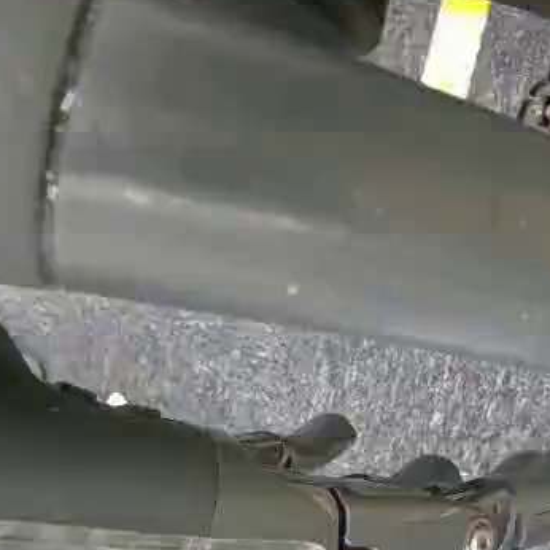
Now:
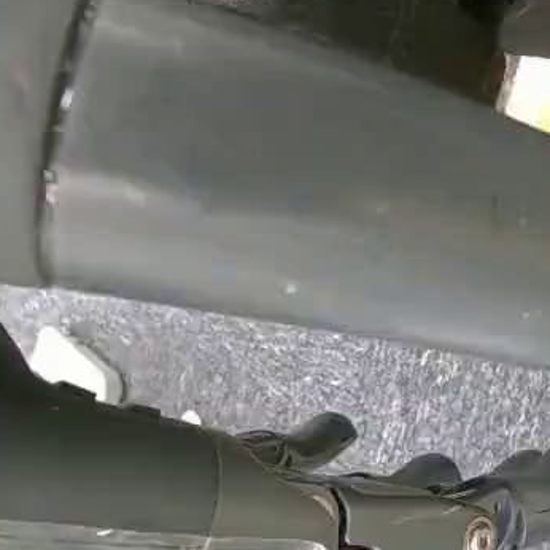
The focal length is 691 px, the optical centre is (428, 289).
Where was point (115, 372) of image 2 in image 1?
[34, 359]
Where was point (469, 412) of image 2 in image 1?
[395, 372]
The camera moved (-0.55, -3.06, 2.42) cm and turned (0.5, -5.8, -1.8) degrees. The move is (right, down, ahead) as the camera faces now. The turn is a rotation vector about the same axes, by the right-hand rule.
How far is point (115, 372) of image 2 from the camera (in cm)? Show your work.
Same point in image 1: (34, 359)
Lens distortion: small
Corrected for the turn = (34, 359) rotated by (-0.5, 5.8, 1.8) degrees = (120, 351)
Disparity in y = 351 - 372 = -21 px
Pixels from centre = 351 - 289 = 62 px
Depth = (focal length * move down - pixels from centre * move ahead) / disparity = (691 * (-3.06) - 62 * 2.42) / (-21) = (-2114.46 - 150.04) / (-21) = -2264.5 / (-21) = 107.8 cm
